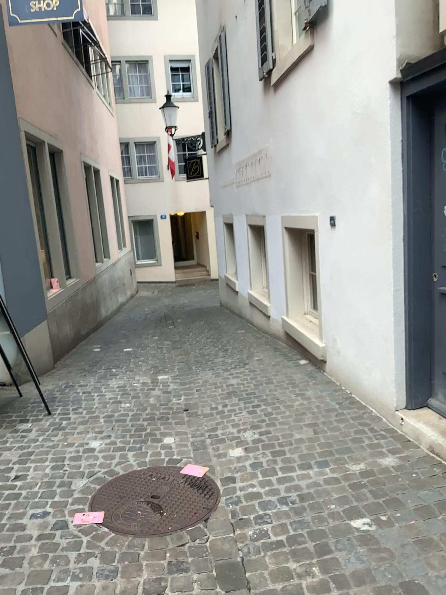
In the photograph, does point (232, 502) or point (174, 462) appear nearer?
point (232, 502)

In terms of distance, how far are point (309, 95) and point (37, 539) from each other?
386 cm

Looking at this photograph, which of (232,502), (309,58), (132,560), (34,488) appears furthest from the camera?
(309,58)

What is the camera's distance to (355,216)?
3.59 meters

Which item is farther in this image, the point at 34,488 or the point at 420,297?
the point at 420,297

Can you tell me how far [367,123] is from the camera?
3223mm

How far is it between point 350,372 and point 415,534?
1.78m

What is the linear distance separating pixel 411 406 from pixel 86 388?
9.38 feet

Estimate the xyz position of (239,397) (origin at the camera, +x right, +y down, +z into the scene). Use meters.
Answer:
(0.15, 0.89, 4.18)

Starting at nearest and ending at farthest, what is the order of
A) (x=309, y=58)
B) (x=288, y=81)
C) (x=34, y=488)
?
(x=34, y=488) < (x=309, y=58) < (x=288, y=81)

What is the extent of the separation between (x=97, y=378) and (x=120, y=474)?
2.06 meters

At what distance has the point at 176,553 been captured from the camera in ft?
7.38

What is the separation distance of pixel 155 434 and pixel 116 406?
713mm

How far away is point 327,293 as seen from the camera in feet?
14.2

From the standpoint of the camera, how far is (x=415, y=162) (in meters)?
3.00

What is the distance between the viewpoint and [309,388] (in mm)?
4188

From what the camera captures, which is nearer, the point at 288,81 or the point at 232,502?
the point at 232,502

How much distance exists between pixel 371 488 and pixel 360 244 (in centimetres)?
167

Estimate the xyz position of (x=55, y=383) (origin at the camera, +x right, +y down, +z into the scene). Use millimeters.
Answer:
(-1598, 889, 4785)

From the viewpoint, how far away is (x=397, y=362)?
3.21 meters

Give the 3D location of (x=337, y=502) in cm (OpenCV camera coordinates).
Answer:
(58, 107, 253)

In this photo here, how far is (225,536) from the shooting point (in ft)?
7.73

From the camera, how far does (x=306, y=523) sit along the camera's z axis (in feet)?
7.84
